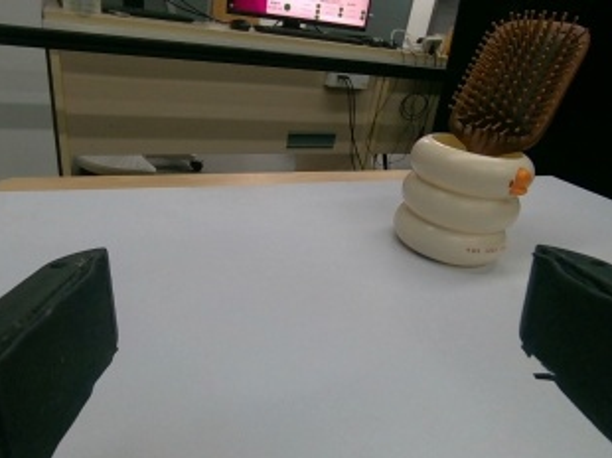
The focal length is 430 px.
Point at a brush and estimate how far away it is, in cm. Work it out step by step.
Location: (530, 54)
Edge pixels: (472, 59), (560, 103)
Span in the image = sqrt((560 - 472)**2 + (103 - 59)**2) = 98 px
Real span ~ 8.4 cm
Depth = focal length * real span / span in the image = 430 * 8.4 / 98 = 36.9 cm
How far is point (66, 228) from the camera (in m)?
0.36
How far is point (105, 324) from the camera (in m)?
0.09
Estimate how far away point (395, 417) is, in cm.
22.2
